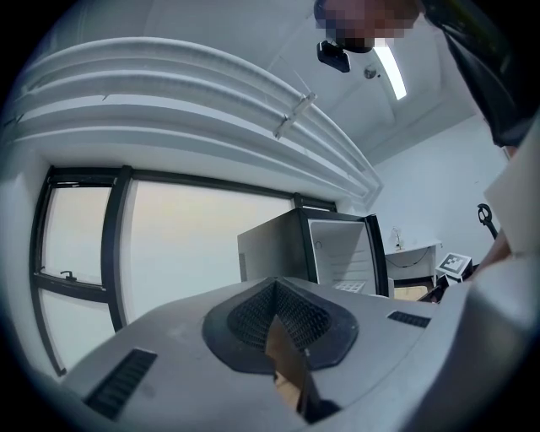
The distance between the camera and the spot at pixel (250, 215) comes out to 3.8 ft.
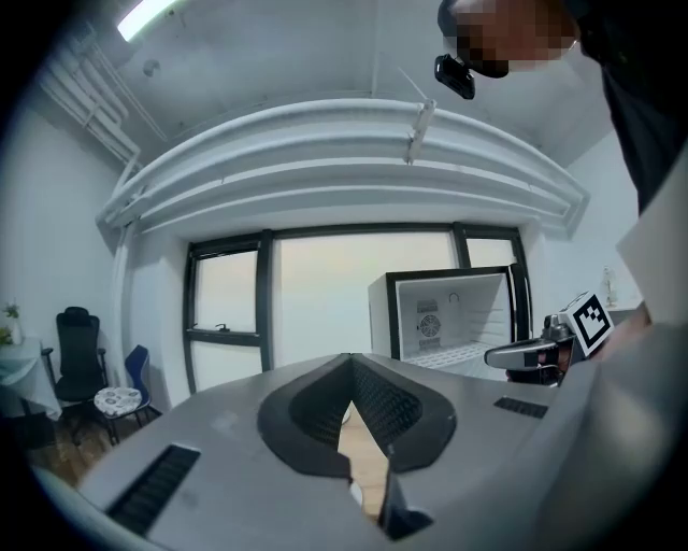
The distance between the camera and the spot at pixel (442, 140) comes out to 2.3 ft.
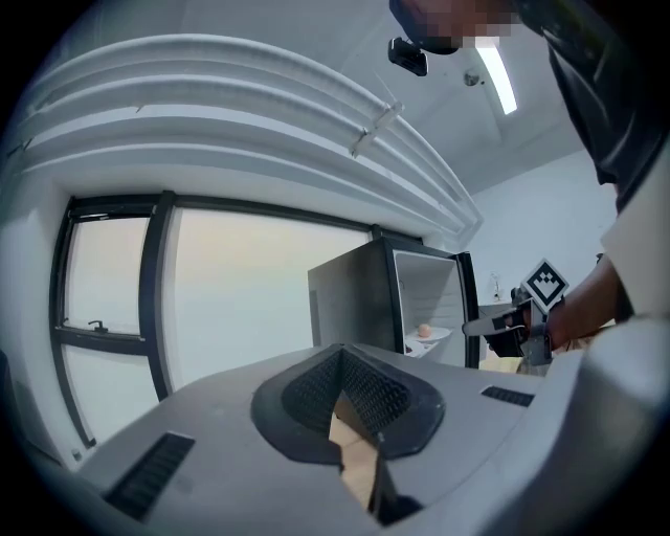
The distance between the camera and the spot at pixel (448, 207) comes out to 5.3 ft.
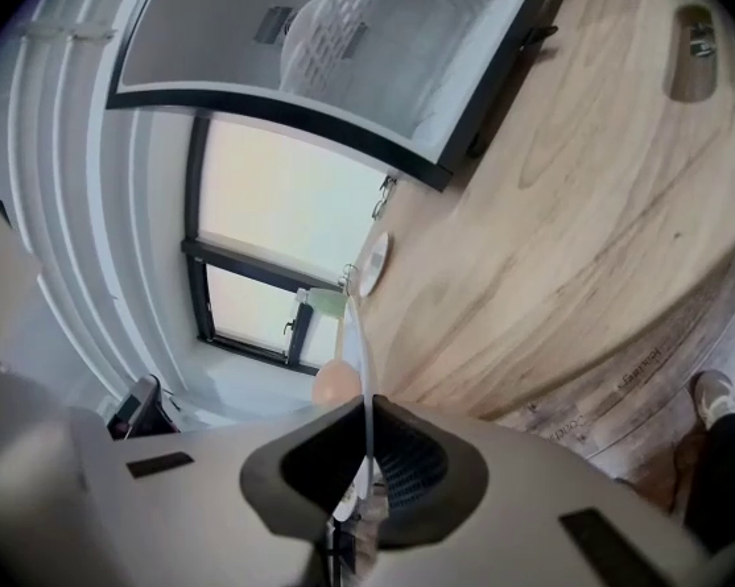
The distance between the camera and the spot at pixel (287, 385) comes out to 5.1 ft.
